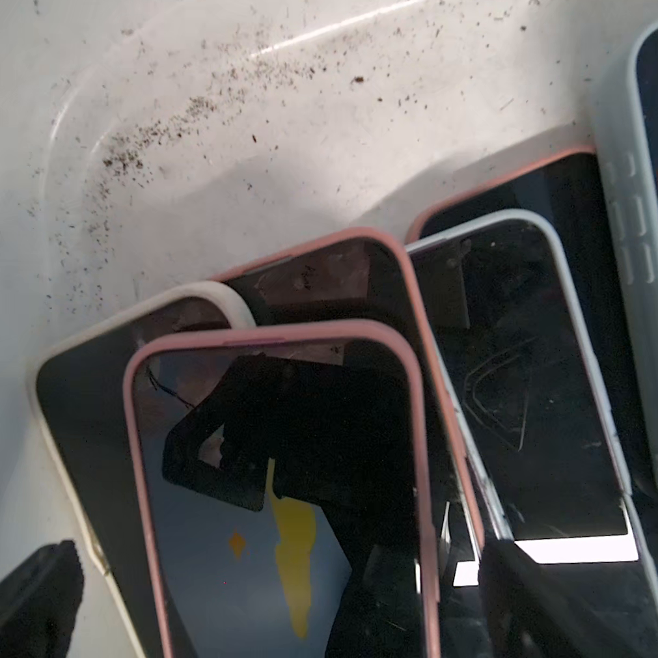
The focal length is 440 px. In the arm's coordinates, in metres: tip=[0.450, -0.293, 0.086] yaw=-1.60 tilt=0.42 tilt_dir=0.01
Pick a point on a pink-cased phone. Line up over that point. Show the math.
Pink-cased phone: pixel (308, 334)
Spot straight below the gripper: (282, 496)
Offset right in the image ≈ 0.007 m
Offset up in the image ≈ 0.040 m
Image right, in the arm's axes = (cos(yaw), sin(yaw)) = (cos(-1.60), sin(-1.60)) = (-0.029, -1.000)
Image up, in the arm's axes = (-sin(yaw), cos(yaw)) = (1.000, -0.029)
Move = offset right × image right + offset up × image up = 0.007 × (-0.029, -1.000) + 0.040 × (1.000, -0.029) = (0.040, -0.008) m
New position = tip + move = (0.450, -0.293) + (0.040, -0.008) = (0.490, -0.301) m
Distance to move = √(0.040² + (-0.008)²) = 0.041 m
Lined up already (within 0.02 m)? 0.041 ≥ 0.02, so no
